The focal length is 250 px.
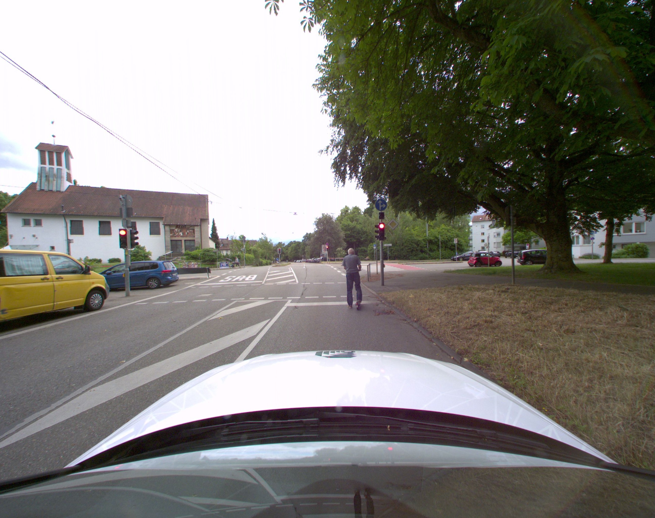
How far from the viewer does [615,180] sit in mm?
10573

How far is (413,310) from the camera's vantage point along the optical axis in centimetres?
596

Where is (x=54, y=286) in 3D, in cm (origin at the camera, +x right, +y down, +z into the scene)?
(-760, 80, 672)

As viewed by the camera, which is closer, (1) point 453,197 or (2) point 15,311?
(2) point 15,311

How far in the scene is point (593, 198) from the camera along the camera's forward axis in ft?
43.7

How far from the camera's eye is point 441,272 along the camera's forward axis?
17.4 m

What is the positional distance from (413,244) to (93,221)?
51.5 meters

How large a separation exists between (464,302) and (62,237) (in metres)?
53.8

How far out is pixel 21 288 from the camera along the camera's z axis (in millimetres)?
5922

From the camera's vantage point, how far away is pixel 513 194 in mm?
14358

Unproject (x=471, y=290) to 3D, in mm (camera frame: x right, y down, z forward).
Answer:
(4364, 1026, 7686)

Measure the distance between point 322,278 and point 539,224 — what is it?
1247 centimetres

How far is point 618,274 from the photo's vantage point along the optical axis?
33.8 ft

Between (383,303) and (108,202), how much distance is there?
52.4 m

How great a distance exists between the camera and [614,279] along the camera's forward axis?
8.85m

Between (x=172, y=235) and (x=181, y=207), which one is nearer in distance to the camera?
(x=172, y=235)

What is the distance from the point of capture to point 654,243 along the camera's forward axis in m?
29.9

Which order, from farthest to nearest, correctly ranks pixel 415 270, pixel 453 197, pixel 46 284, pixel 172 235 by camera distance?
pixel 172 235, pixel 415 270, pixel 453 197, pixel 46 284

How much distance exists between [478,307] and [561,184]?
10.9 meters

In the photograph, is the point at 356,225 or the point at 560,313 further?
the point at 356,225

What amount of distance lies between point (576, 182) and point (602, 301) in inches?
432

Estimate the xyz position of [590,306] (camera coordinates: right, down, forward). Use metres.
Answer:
(5.06, 0.94, 4.79)

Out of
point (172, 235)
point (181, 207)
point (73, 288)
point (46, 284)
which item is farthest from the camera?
point (181, 207)
